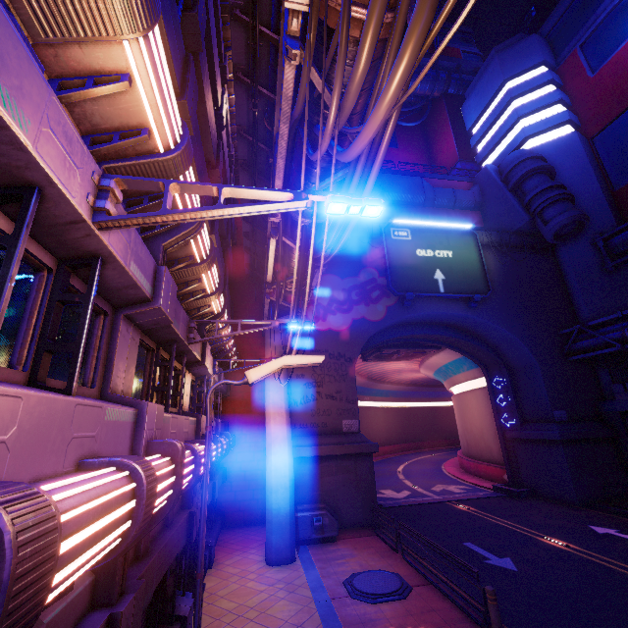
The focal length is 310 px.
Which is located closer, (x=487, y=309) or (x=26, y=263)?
(x=26, y=263)

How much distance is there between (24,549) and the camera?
4.76 ft

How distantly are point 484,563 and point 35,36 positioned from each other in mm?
17420

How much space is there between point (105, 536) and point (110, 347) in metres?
3.01

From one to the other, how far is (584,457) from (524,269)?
1333 centimetres

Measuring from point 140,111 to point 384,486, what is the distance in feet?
98.8

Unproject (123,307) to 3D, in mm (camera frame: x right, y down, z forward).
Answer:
(-3051, -102, 5020)

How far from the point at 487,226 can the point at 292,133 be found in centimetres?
2542

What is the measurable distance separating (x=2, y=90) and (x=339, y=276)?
19.6 meters

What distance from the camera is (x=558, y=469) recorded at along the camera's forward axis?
64.5 ft

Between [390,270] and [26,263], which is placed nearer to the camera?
[26,263]

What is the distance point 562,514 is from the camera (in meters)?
17.2

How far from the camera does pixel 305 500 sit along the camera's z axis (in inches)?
631

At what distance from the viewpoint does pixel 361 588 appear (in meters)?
9.91

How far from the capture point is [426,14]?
2.74m

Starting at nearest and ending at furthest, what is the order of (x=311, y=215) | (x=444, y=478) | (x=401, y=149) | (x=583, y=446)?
(x=311, y=215), (x=583, y=446), (x=444, y=478), (x=401, y=149)

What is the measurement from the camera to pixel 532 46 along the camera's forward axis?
100ft

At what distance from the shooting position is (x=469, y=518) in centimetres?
1725

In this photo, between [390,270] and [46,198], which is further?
[390,270]

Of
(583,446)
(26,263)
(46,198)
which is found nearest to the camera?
(46,198)

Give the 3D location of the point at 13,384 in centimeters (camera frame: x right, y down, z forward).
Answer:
(-264, 61, 275)

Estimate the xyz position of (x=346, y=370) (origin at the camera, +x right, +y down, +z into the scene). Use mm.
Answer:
(2007, 3445, 19172)

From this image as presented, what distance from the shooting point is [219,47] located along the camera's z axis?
13711mm
